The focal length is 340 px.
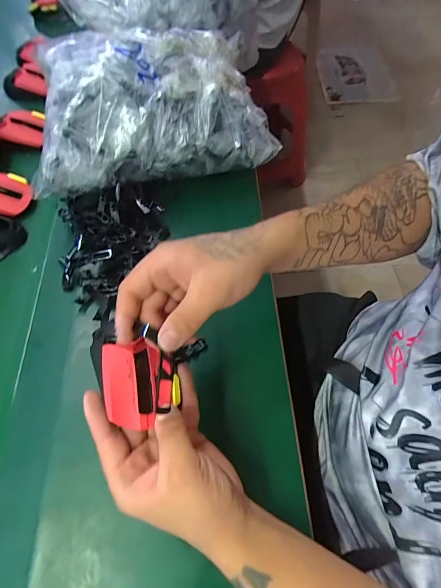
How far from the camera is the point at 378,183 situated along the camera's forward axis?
0.357 metres

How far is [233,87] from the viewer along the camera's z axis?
1.453 feet

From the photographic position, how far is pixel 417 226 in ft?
1.158

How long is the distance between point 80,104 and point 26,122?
8.39 inches

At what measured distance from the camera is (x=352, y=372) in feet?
1.210

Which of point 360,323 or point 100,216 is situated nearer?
point 100,216

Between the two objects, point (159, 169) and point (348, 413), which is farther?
point (159, 169)

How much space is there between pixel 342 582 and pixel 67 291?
0.401 metres

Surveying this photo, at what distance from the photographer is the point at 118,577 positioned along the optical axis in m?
0.298

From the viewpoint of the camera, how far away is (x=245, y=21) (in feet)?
1.828

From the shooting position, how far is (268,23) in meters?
0.906

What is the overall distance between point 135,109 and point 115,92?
0.030 meters

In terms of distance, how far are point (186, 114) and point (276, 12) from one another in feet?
2.275

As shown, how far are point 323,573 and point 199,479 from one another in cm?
12.6

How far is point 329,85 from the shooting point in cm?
167.8

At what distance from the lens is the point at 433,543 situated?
0.893 feet

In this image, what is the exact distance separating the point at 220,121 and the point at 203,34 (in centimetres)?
12.9

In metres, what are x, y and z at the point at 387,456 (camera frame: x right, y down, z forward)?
(0.150, 0.146, 0.309)

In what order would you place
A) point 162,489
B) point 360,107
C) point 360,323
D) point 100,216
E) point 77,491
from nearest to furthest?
point 162,489 → point 77,491 → point 100,216 → point 360,323 → point 360,107

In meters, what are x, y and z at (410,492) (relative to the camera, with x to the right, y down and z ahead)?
(0.160, 0.167, 0.288)

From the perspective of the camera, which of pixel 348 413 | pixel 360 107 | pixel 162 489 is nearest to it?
pixel 162 489

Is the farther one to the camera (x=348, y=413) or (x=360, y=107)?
(x=360, y=107)

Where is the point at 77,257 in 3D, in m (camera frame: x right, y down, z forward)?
(-0.182, -0.047, 0.439)
